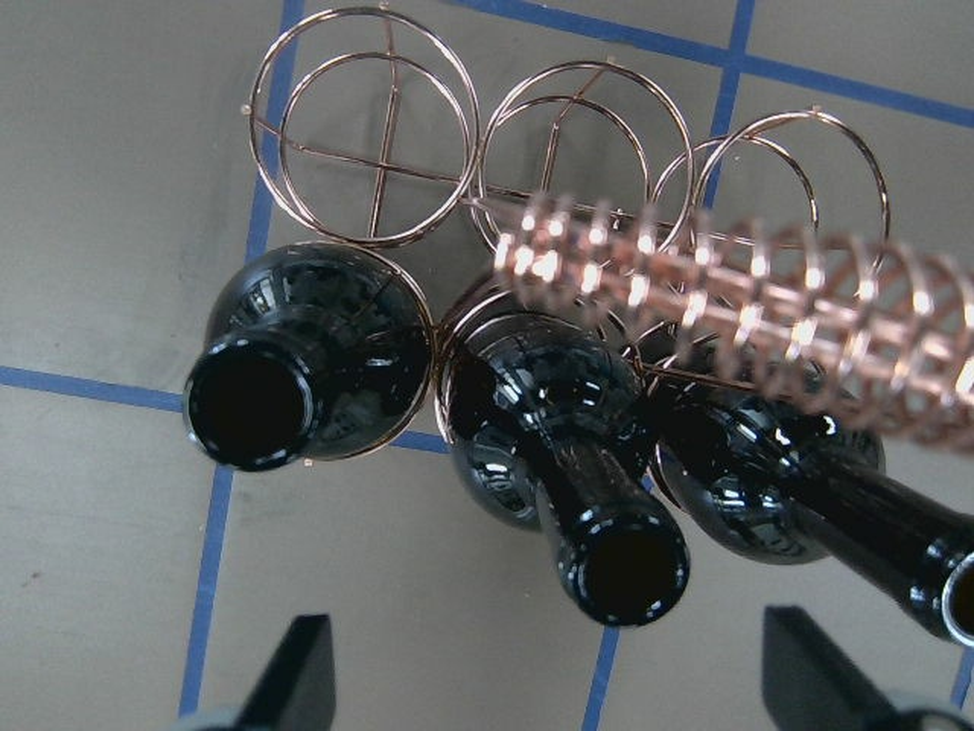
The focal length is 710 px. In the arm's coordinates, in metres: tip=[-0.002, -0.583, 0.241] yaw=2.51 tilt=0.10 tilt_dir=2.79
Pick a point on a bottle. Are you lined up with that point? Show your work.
Bottle: pixel (312, 366)
Where the gripper would land: (504, 522)
Offset right in the picture: about -0.046 m
Offset up in the picture: about 0.060 m
Picture right, in the arm's axes = (cos(yaw), sin(yaw)) = (cos(2.51), sin(2.51)) = (-0.807, 0.590)
Picture up, in the arm's axes = (-sin(yaw), cos(yaw)) = (-0.590, -0.807)
Move = offset right * picture right + offset up * picture up = -0.046 * (-0.807, 0.590) + 0.060 * (-0.590, -0.807) = (0.002, -0.076) m
New position = tip + move = (-0.002, -0.583) + (0.002, -0.076) = (0.000, -0.659) m
Length of the move = sqrt(0.002^2 + (-0.076)^2) = 0.076 m
Lined up (within 0.02 m)? 0.076 >= 0.02, so no
